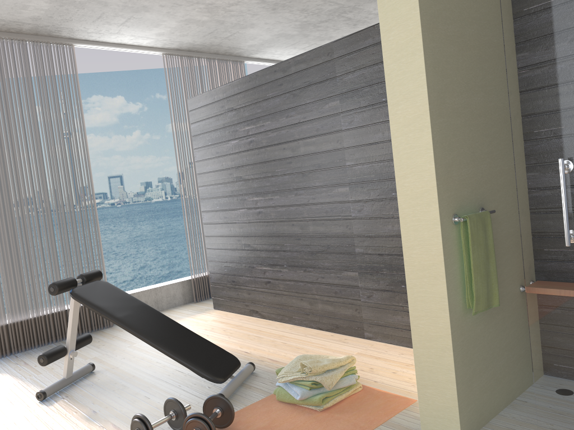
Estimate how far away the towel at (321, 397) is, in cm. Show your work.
Edge pixels: (273, 390), (356, 387)
Real size ≈ 45.8 cm
Apparent size = sqrt((356 - 273)^2 + (390 - 387)^2) = 83 px
Focal length ≈ 500 px
Distance from the camera = focal length * real size / apparent size = 500 * 45.8 / 83 = 275.9 cm
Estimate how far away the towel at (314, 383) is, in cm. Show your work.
Edge pixels: (276, 375), (357, 374)
Real size ≈ 45.8 cm
Apparent size = sqrt((357 - 276)^2 + (375 - 374)^2) = 81 px
Distance from the camera = focal length * real size / apparent size = 500 * 45.8 / 81 = 282.7 cm
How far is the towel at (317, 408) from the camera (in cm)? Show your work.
Edge pixels: (274, 392), (362, 387)
Real size ≈ 49.5 cm
Apparent size = sqrt((362 - 274)^2 + (392 - 387)^2) = 88 px
Distance from the camera = focal length * real size / apparent size = 500 * 49.5 / 88 = 281.2 cm
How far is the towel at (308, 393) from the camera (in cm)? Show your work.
Edge pixels: (277, 386), (358, 377)
Real size ≈ 46.0 cm
Apparent size = sqrt((358 - 277)^2 + (386 - 377)^2) = 81 px
Distance from the camera = focal length * real size / apparent size = 500 * 46.0 / 81 = 284.0 cm
